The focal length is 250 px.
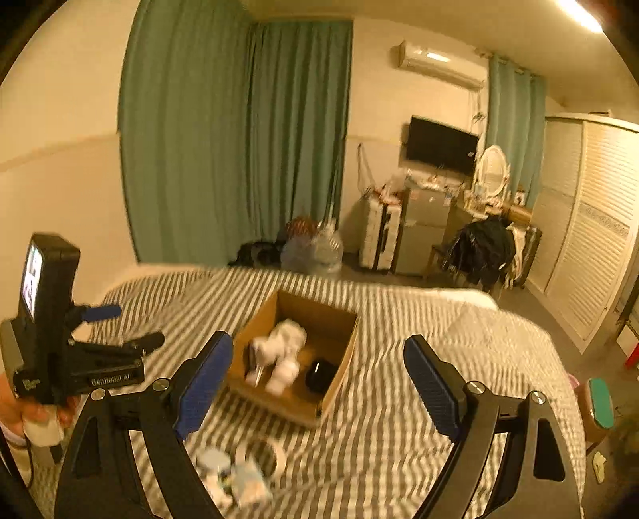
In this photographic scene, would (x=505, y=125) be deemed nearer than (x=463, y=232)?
No

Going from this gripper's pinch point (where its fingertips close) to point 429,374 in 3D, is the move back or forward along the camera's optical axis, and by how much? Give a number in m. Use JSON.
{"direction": "back", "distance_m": 0.048}

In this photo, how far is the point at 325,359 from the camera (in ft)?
1.522

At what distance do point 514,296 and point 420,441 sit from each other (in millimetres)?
2281

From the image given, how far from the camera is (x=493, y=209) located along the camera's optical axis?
68.65 inches

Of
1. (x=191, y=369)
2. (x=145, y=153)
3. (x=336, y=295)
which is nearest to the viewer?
(x=191, y=369)

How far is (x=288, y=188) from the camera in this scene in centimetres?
221.0

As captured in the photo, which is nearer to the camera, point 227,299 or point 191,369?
point 191,369

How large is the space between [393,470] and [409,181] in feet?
6.451

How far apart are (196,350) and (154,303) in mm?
242

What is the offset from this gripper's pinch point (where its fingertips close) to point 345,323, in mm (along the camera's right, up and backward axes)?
(50, -68, -334)

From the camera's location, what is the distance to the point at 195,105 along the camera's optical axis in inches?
41.00

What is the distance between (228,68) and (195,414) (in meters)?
2.000

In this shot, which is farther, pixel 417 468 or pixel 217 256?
pixel 217 256

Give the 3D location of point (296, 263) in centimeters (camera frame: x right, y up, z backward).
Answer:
(-16.9, 3.7, -191.4)

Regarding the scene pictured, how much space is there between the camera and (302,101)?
182.2 centimetres

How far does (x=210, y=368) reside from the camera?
8.4 centimetres

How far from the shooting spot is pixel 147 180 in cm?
83.3

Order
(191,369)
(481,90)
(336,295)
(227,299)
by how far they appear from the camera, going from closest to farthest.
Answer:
(191,369), (227,299), (336,295), (481,90)

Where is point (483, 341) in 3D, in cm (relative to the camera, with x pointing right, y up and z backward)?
(42.0, -18.5, -50.8)

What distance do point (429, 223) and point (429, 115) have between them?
3.305 feet

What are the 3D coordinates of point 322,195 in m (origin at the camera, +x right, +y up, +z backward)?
(0.035, 0.677, -2.235)

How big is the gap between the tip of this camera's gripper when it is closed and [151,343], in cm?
16.9

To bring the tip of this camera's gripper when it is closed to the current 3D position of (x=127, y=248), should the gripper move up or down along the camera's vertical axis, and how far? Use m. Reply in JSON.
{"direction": "up", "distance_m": 0.112}

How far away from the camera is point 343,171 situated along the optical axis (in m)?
2.058

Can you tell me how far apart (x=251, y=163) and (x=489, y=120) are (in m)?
2.304

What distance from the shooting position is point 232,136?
65.07 inches
